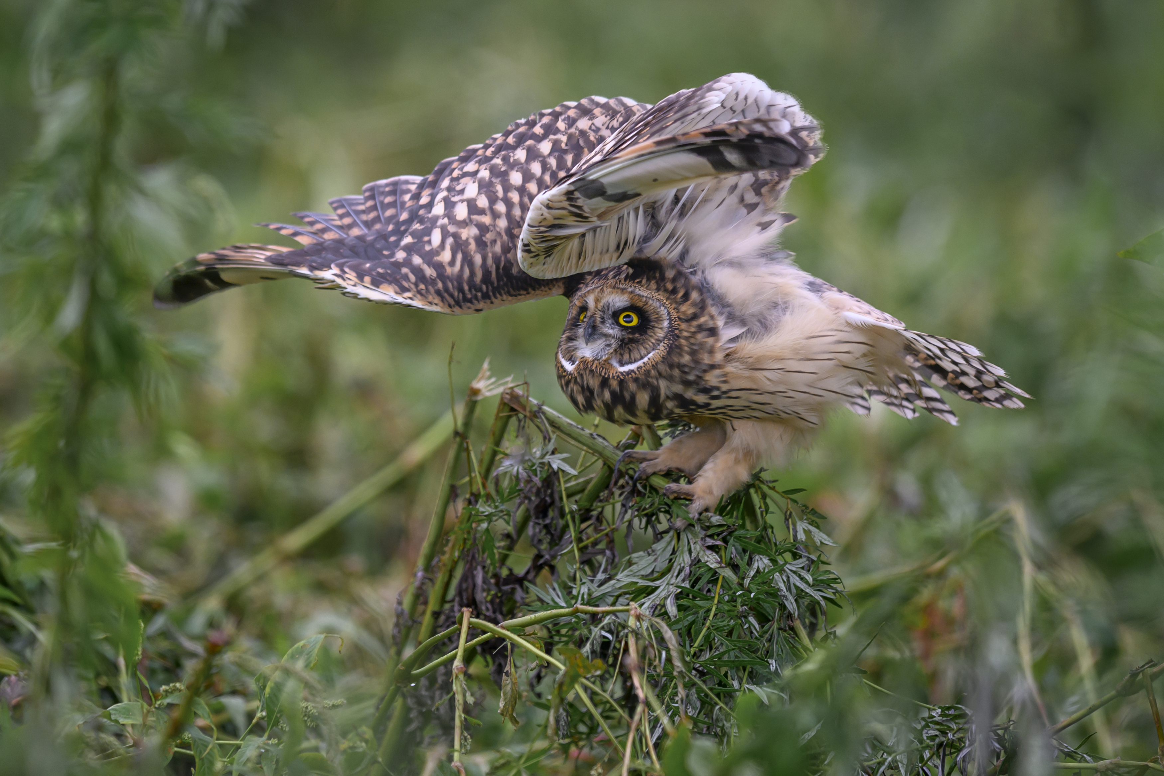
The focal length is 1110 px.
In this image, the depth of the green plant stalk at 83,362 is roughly 23.1 inches.
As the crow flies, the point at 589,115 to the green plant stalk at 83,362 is 13.4 inches.
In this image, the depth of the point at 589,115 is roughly 28.4 inches.
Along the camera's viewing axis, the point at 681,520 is 25.1 inches out.
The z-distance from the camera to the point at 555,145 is 27.8 inches.
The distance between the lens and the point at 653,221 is 26.6 inches.
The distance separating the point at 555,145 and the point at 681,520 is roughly 9.9 inches.
